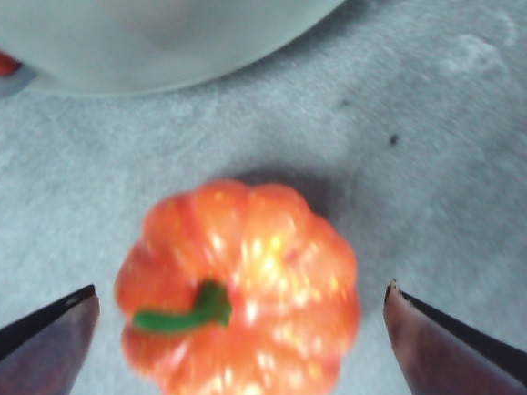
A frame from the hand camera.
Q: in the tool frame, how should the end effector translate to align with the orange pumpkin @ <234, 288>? 0.2 centimeters to the left; 0.8 centimeters up
